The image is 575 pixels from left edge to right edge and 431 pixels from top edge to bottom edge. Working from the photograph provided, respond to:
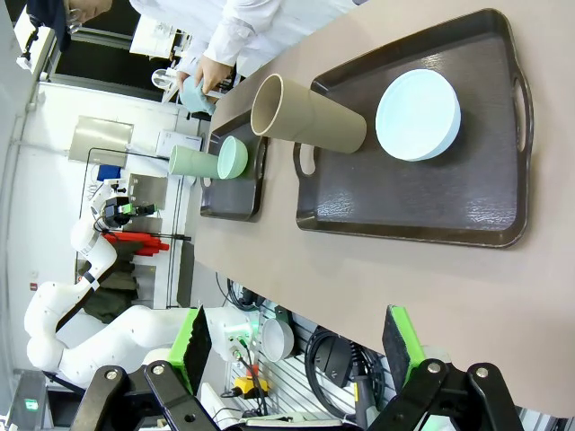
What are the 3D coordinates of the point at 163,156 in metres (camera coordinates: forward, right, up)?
(4.149, -1.704, 0.893)

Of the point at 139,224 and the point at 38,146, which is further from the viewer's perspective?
the point at 139,224

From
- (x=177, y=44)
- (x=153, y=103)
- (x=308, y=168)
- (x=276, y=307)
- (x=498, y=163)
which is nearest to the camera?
(x=498, y=163)

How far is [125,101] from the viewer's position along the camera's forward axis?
12.277 feet

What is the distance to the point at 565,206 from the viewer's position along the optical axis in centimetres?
23.7

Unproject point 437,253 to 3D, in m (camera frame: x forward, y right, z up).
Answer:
(0.367, 0.179, -0.038)

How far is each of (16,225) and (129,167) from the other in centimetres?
175.1

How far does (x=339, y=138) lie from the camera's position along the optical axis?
458 millimetres

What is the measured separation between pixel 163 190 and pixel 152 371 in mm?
4531

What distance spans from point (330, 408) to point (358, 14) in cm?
84.0

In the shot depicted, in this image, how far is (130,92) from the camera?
375.4cm

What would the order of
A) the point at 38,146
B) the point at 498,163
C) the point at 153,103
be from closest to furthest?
the point at 498,163 → the point at 38,146 → the point at 153,103

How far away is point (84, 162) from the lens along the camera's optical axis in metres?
3.564

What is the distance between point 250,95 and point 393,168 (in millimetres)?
592

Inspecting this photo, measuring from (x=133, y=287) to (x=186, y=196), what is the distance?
1453mm

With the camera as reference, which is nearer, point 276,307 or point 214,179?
point 276,307

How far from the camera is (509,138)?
29.1cm

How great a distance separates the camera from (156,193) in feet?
13.881

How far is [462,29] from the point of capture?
0.323 meters

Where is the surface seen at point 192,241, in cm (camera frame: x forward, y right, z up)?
(428.1, -129.7, -24.9)

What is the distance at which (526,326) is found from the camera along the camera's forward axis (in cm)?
25.9

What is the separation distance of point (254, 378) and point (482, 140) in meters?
0.871
